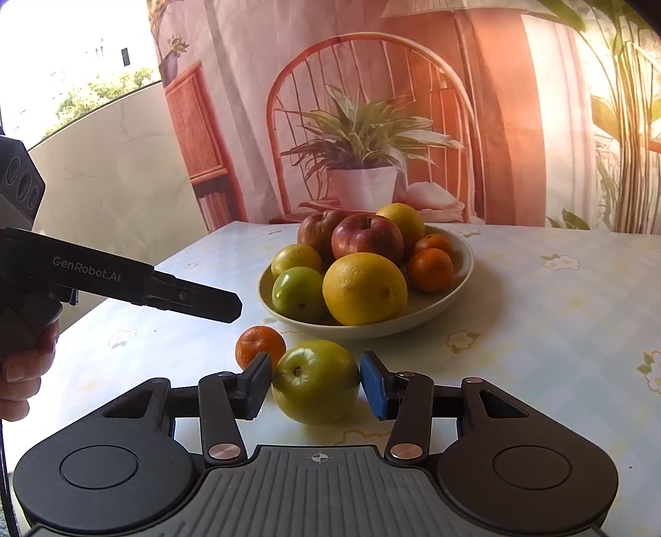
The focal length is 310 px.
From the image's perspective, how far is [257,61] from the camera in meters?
0.486

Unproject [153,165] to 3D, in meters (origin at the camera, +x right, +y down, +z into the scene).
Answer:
(-0.553, -0.416, 0.877)

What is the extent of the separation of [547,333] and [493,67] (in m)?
0.393

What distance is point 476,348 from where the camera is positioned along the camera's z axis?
183 mm

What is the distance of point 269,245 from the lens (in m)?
0.451

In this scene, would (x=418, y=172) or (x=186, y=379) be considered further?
(x=418, y=172)

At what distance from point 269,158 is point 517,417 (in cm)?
65.0

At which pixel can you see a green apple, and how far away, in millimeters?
(316, 381), 127 millimeters

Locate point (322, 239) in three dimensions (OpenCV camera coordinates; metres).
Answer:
(0.004, -0.047, 0.289)

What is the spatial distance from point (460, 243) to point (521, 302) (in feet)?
0.269

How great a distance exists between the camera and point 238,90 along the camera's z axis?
543 millimetres

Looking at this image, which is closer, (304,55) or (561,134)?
(561,134)

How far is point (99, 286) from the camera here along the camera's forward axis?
113 millimetres

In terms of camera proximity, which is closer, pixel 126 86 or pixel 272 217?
pixel 272 217

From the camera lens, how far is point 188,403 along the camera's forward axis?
0.283 feet

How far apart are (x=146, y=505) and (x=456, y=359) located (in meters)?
0.186

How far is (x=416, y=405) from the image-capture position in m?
0.077

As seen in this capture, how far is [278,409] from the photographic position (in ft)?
0.592
